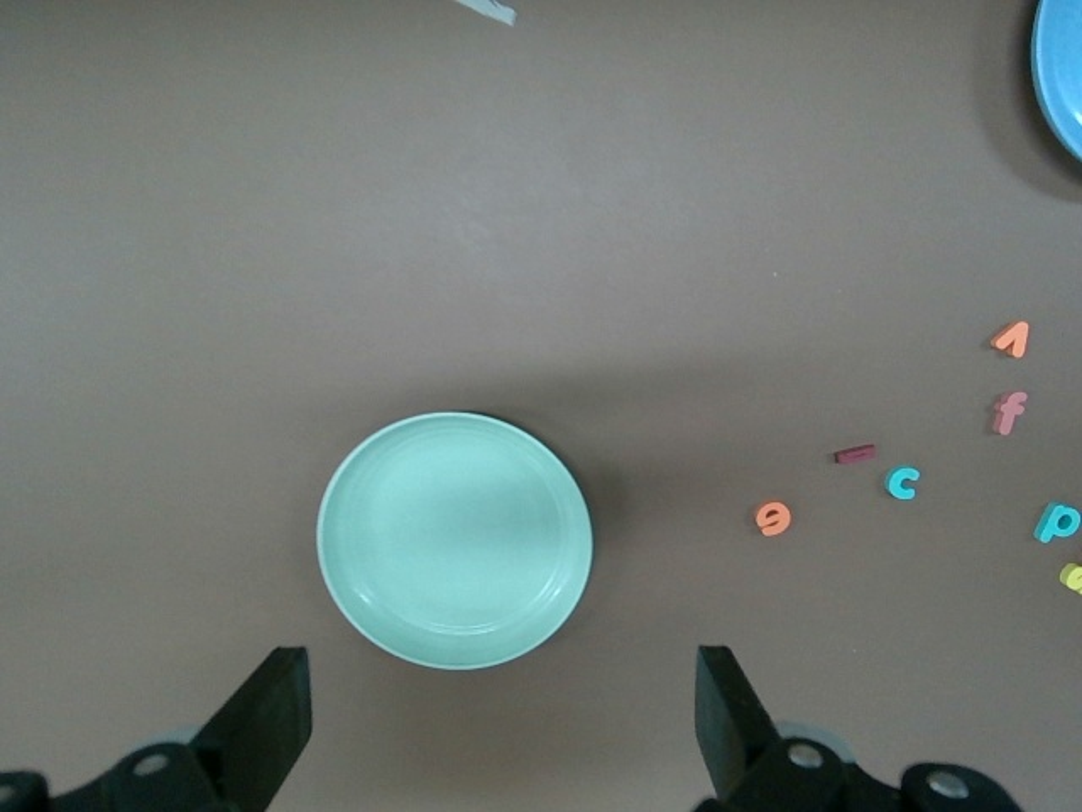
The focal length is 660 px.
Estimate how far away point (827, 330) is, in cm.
46.9
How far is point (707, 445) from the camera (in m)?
0.485
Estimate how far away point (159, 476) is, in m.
0.485
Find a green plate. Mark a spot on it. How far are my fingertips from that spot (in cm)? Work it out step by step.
Where the fingertips would meet: at (505, 661), depth ≈ 16.4 cm
Green plate: at (457, 540), depth ≈ 49.2 cm
Forward = object depth − fingertip depth = 49.2 − 16.4 = 32.8 cm
Right of the fingertips ≈ -5.6 cm
Down from the fingertips ≈ 3.3 cm
Distance = √(forward² + right² + down²) = √(32.8² + (-5.6)² + 3.3²) = 33.4 cm
